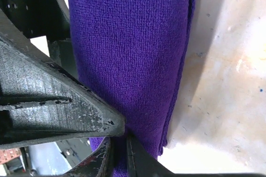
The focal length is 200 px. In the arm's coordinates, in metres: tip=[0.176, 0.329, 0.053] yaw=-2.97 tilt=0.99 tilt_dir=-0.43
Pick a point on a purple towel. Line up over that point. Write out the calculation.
Purple towel: pixel (131, 52)
Spot straight below the gripper: (162, 121)
Error right in the image ≈ 0.020 m (measured parallel to the ground, though from here the point appears left of the landing spot)
Error up in the image ≈ 0.063 m
Image right, in the arm's axes = (cos(yaw), sin(yaw)) = (cos(-2.97), sin(-2.97)) = (-0.985, -0.171)
Image up, in the arm's axes = (-sin(yaw), cos(yaw)) = (0.171, -0.985)
Move = error right × image right + error up × image up = 0.020 × (-0.985, -0.171) + 0.063 × (0.171, -0.985) = (-0.009, -0.065) m
New position = tip + move = (0.176, 0.329) + (-0.009, -0.065) = (0.167, 0.264) m
Distance to move = √((-0.009)² + (-0.065)²) = 0.066 m
Lined up before moving (within 0.02 m)? 0.066 ≥ 0.02, so no
